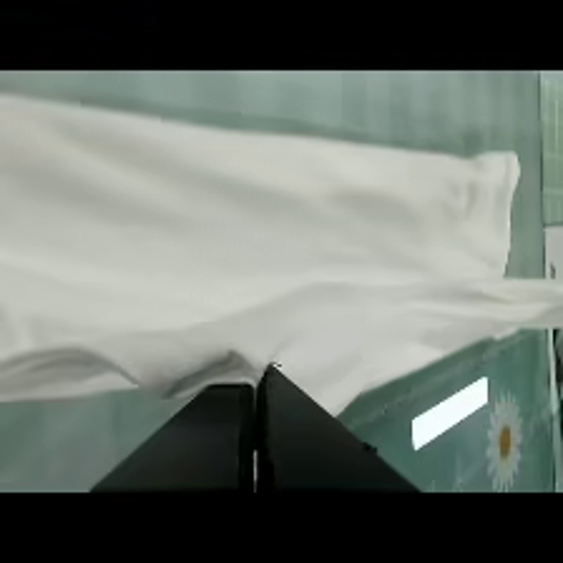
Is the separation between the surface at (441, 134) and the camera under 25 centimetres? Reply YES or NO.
NO.
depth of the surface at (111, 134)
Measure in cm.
31.2 centimetres.
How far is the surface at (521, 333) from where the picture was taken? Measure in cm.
78.8 centimetres.
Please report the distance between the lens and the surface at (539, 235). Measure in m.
0.833 metres.
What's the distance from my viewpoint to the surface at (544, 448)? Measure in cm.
84.4 centimetres.
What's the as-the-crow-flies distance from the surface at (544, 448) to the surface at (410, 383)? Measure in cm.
40.4 centimetres.
